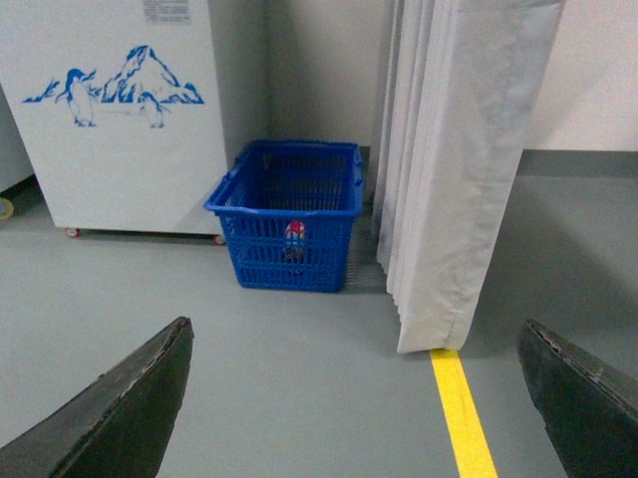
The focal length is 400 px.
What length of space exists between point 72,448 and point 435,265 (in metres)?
0.625

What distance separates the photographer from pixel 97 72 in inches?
32.67

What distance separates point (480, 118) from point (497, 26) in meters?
0.108

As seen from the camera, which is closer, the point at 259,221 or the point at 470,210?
the point at 470,210

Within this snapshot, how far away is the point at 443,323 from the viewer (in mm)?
712

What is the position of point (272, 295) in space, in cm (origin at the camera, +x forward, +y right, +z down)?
(92.0, -10.8, 11.9)

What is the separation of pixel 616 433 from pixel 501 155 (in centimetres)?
53.4

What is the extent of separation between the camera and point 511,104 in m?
0.508

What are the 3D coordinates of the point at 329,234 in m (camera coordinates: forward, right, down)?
(0.831, 0.021, -0.019)

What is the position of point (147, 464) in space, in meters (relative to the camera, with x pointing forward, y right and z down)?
(0.079, -0.035, 0.045)

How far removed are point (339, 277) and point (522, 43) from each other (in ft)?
1.860

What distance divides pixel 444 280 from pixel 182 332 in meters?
0.617

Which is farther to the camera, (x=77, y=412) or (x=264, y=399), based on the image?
(x=264, y=399)

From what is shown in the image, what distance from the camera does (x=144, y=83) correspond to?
0.836 meters

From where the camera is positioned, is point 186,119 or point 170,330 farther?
point 186,119

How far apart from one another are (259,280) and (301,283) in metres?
0.096

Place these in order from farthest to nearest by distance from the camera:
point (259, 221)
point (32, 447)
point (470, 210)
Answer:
1. point (259, 221)
2. point (470, 210)
3. point (32, 447)

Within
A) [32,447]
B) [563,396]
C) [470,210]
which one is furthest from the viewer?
[470,210]

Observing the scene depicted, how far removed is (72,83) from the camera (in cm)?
84.7

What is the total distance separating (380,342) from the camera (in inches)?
31.78

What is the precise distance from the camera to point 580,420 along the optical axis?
8.0 centimetres

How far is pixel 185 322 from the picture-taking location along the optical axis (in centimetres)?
9.3

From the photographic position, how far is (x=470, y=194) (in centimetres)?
57.9
